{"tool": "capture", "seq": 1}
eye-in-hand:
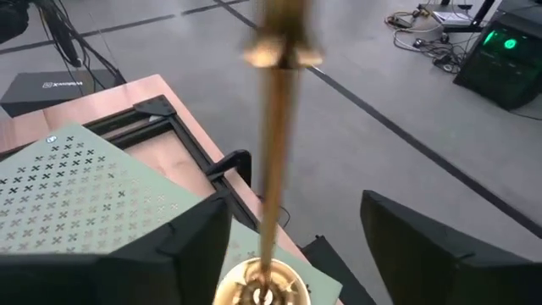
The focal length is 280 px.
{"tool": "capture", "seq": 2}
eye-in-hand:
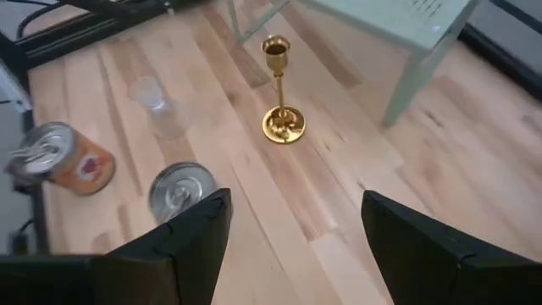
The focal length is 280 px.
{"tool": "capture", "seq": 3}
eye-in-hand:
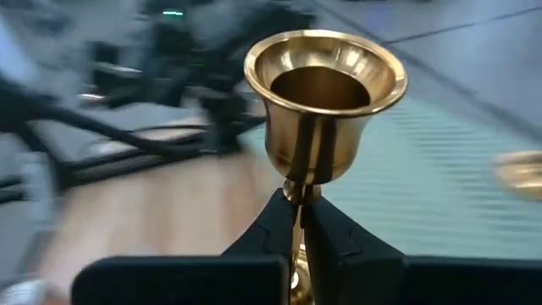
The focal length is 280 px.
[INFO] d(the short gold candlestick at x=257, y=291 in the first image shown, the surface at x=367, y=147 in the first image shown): 1.44 m
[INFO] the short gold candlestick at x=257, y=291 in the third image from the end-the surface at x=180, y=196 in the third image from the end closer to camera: The short gold candlestick at x=257, y=291 in the third image from the end
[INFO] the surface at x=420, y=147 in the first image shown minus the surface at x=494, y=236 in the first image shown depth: 0.33 m
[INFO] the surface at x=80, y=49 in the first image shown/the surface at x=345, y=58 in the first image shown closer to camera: The surface at x=80, y=49 in the first image shown
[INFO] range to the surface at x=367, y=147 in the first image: 1.52 m
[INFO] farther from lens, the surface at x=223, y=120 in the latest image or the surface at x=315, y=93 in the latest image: The surface at x=223, y=120 in the latest image
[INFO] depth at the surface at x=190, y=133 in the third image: 0.67 m
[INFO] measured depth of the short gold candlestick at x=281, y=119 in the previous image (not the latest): 0.42 m
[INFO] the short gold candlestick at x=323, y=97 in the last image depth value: 0.10 m
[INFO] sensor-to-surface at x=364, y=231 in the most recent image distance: 0.07 m
